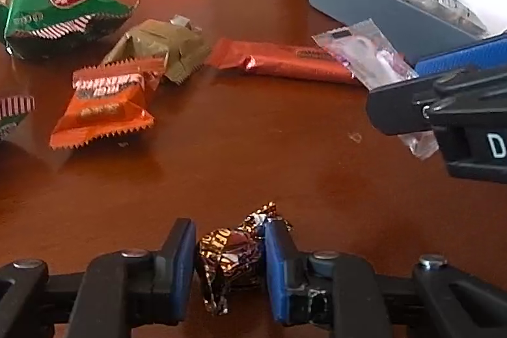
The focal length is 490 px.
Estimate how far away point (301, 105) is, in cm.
27.1
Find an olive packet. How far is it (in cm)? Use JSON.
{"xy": [161, 49], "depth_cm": 29.2}
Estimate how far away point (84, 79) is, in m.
0.269
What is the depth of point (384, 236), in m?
0.181
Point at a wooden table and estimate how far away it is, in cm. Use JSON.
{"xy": [297, 179], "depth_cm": 21.7}
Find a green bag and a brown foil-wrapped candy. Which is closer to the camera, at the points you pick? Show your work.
Green bag: pixel (43, 10), depth ≈ 30.8 cm
Brown foil-wrapped candy: pixel (224, 276), depth ≈ 13.8 cm
Compare the depths: 13.8 < 30.8
Closer to the camera: brown foil-wrapped candy
